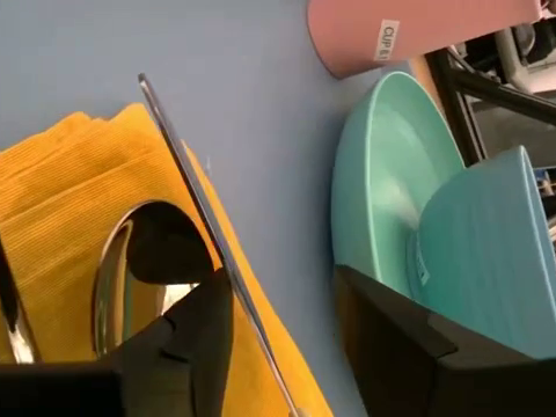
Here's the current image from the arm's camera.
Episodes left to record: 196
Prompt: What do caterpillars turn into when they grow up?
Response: Caterpillars turn into butterflies or moths.

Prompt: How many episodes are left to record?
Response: There are 196 episodes left to record.

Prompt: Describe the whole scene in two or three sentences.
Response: A dark gripper reaches in from the bottom of the view over a grey-blue surface. On the left, shiny metal utensils lie on a folded orange-yellow cloth, while a pink cup and teal dishware are on the right. Some equipment and cables can be seen in the background at the upper right.

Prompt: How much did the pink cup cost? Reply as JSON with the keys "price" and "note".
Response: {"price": null, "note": "The price can't be told from the photo."}

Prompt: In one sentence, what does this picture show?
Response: It shows a close-up view from a gripper of metal utensils on an orange-yellow cloth, with a pink cup and teal dishware nearby.

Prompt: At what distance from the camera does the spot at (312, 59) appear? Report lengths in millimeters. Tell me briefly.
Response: I'd estimate 235 mm.

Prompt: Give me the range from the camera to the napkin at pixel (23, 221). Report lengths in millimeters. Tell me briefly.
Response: 93 mm from the camera.

